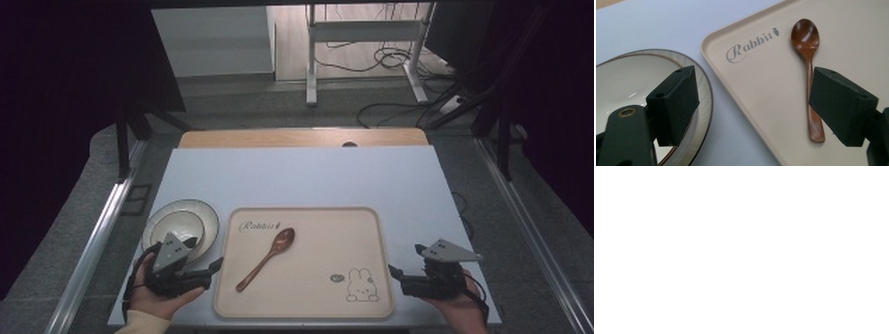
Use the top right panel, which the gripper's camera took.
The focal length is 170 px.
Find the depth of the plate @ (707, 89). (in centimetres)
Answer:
18.1 cm.
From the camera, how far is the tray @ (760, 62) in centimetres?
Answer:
23.9 cm.
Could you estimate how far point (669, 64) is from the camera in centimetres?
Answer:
15.5 cm.
